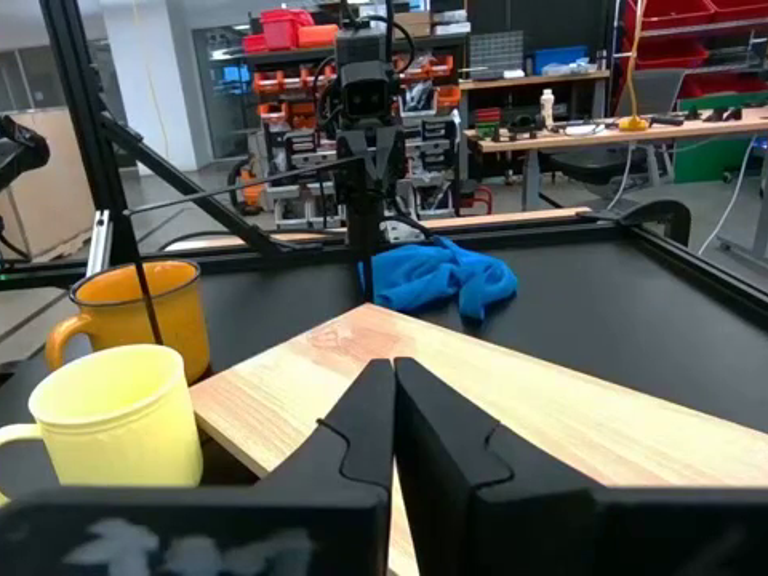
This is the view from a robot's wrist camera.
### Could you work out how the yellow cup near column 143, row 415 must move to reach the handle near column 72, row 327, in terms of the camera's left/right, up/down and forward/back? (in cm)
left by 10.5 cm; up by 3.6 cm; forward by 13.2 cm

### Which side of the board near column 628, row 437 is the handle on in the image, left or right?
left

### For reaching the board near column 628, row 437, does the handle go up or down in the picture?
down

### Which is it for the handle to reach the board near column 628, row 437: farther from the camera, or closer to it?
closer

